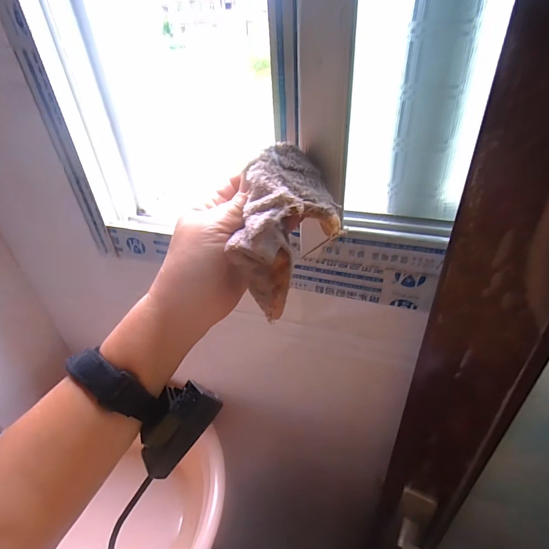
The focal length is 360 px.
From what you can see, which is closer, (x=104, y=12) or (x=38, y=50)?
(x=38, y=50)

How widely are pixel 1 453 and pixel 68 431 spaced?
0.047 m

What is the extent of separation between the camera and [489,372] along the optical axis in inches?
10.89

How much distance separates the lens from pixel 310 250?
1.199 ft

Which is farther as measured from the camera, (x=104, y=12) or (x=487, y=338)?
(x=104, y=12)

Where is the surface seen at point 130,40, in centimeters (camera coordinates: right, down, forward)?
(-17.5, -28.5, 43.6)

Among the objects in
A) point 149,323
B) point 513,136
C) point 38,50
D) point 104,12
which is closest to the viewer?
point 513,136

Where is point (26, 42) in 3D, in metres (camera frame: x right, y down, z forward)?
(-0.236, -0.221, 0.341)

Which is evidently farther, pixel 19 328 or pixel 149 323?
pixel 19 328

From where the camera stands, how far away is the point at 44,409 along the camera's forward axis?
0.249 m

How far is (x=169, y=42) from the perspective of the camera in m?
0.462

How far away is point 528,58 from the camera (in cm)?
17.0

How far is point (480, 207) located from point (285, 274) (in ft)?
0.464

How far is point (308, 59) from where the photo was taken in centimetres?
26.7

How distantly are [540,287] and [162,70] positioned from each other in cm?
48.7

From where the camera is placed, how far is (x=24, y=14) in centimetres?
33.0

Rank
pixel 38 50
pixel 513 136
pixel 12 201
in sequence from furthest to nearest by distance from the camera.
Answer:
1. pixel 12 201
2. pixel 38 50
3. pixel 513 136

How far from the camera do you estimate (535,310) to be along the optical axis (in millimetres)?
234

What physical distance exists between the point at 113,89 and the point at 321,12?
1.016 feet

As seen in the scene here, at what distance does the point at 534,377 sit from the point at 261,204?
241 millimetres

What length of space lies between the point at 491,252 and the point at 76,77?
45.2 cm

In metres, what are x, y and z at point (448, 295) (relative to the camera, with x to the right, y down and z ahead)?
(0.124, 0.015, 0.257)

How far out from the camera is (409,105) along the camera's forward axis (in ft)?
0.945
